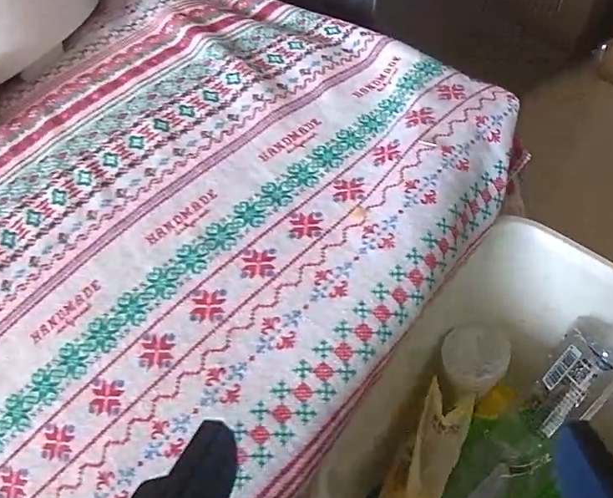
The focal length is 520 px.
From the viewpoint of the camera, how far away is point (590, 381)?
27.3 centimetres

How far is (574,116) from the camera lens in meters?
0.795

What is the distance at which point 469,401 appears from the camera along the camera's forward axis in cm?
34.9

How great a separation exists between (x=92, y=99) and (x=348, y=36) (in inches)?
6.95

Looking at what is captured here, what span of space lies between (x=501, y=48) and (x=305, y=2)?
0.980ft

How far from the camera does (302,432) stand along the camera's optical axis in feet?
0.582

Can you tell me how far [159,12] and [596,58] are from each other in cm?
94.0

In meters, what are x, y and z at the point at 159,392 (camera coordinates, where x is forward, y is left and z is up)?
(0.191, 0.059, -0.054)

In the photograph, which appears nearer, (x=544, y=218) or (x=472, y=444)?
(x=472, y=444)

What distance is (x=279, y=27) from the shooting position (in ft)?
1.167

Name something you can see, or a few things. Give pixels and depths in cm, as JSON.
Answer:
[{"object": "white bin", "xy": [591, 264], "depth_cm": 28.2}]

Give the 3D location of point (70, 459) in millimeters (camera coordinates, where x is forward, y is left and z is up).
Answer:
(176, 97, -79)

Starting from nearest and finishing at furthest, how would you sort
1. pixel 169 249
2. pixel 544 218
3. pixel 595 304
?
1. pixel 169 249
2. pixel 595 304
3. pixel 544 218

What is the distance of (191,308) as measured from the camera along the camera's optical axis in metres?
0.213

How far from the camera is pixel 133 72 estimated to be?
1.068ft

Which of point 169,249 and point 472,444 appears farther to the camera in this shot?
point 472,444

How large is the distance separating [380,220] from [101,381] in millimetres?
139

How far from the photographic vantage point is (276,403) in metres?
0.184
